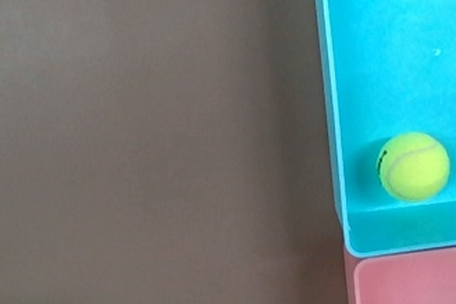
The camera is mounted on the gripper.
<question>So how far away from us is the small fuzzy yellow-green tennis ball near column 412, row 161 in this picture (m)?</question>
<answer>0.477 m.</answer>
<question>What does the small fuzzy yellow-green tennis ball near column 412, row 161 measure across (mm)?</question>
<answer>63 mm.</answer>
